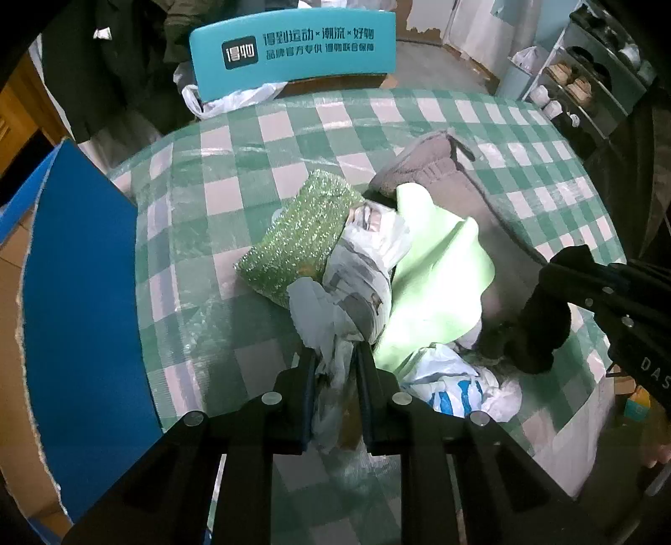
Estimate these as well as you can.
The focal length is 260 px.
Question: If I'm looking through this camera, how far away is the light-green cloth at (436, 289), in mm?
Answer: 141 mm

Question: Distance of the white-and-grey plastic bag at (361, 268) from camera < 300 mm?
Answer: Yes

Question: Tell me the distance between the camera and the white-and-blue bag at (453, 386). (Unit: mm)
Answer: 121 mm

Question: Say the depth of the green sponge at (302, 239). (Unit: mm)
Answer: 164 mm

